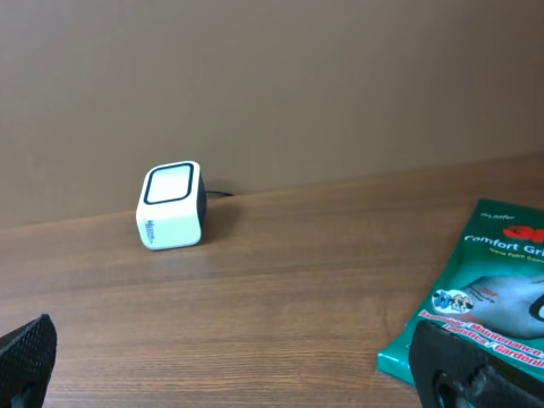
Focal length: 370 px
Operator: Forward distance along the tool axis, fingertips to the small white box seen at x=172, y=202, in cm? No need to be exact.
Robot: Around 40 centimetres
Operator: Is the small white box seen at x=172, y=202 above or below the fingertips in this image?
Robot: Above
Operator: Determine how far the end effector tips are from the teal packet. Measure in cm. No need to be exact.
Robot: Around 31 centimetres
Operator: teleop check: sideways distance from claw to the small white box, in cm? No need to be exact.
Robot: Left by 9 centimetres
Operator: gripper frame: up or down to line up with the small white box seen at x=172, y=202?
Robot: Down
